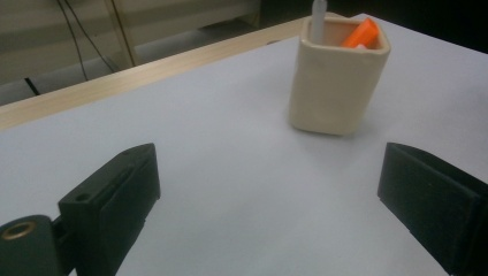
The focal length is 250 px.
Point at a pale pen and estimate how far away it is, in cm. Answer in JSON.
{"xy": [319, 18], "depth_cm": 21.4}
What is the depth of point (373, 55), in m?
0.22
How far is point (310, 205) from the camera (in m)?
0.23
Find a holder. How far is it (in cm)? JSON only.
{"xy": [336, 77], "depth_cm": 23.6}
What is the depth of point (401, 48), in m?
0.46
